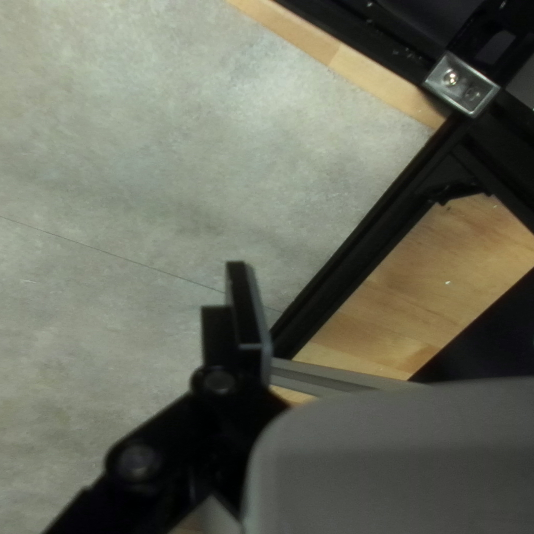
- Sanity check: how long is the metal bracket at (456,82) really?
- I'd put the metal bracket at (456,82) at 3.6 centimetres.
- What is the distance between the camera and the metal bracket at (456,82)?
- Its depth is about 29.2 centimetres.
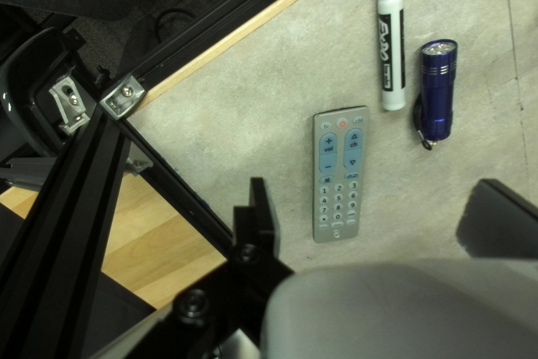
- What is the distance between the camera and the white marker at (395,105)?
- Its depth is about 30.4 centimetres.
